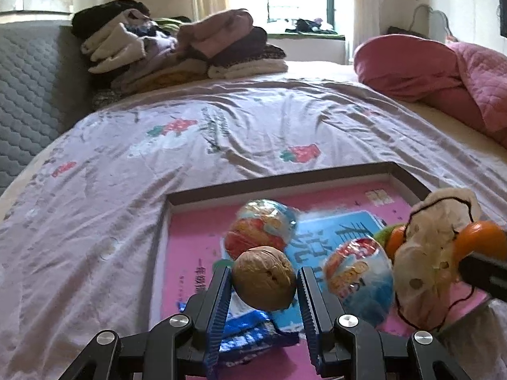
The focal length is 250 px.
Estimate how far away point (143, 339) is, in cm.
7.1
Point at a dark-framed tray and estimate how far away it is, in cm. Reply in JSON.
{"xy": [173, 247], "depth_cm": 24.8}
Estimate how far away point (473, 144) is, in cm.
45.0
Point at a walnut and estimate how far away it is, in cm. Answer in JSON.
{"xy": [265, 278], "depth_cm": 11.3}
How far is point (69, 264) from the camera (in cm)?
21.8
